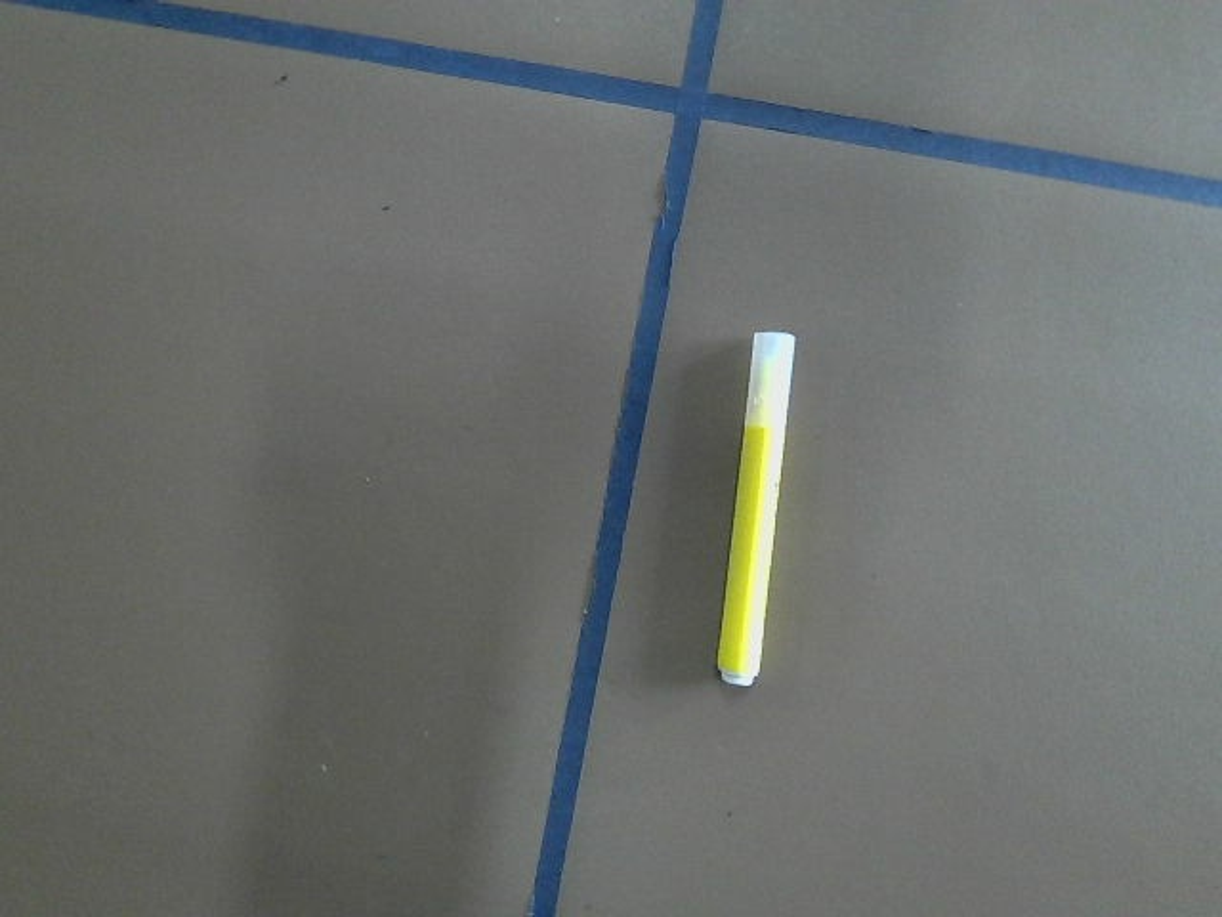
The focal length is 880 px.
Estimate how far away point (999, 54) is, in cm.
33.8
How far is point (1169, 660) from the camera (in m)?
0.337
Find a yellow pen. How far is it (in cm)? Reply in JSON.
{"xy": [745, 610], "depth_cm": 32.9}
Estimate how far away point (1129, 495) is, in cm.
33.7
